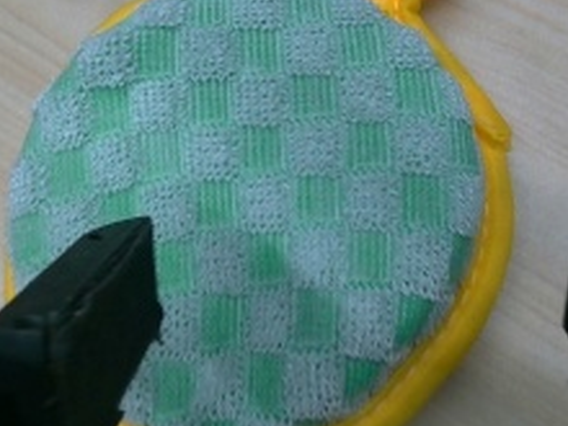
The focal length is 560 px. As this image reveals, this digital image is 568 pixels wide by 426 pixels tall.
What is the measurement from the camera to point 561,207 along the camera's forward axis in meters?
0.14

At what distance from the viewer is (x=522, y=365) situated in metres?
0.13

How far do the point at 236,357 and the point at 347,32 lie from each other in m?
0.07

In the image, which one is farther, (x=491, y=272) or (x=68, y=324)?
(x=491, y=272)

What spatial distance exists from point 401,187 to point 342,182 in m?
0.01

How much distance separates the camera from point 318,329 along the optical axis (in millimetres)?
108

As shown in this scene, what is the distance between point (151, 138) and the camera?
118mm

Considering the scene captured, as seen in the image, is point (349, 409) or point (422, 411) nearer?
point (349, 409)

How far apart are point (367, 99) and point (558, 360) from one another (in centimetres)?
7.8

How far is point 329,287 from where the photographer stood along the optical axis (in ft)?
0.36

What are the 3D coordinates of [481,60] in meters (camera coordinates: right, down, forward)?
(0.054, -0.042, 0.150)

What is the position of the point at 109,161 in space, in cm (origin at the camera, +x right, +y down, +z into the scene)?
(-3.6, -1.1, 11.8)

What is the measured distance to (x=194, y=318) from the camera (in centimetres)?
11.2

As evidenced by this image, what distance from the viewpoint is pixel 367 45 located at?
0.12m

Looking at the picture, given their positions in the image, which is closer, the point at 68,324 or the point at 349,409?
the point at 68,324

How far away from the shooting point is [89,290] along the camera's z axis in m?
0.07

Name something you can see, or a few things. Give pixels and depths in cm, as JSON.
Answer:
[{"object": "round pot holder", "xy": [259, 189], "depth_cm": 11.4}]

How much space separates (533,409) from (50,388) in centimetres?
11.0
